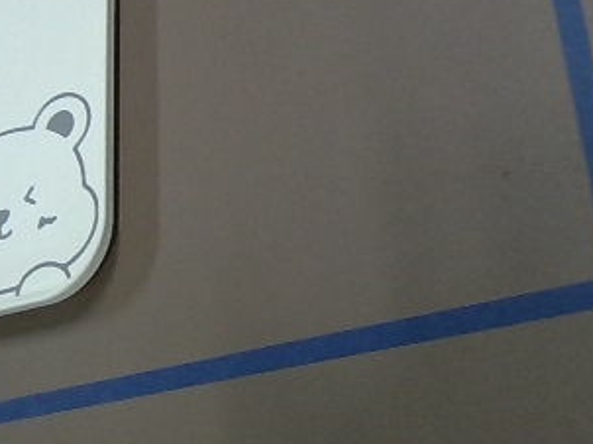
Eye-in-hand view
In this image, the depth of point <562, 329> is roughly 307 mm.
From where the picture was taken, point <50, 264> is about 416 mm away.
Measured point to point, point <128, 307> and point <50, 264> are 51 mm apart.
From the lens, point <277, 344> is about 353 mm away.
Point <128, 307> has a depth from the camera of 391 mm.
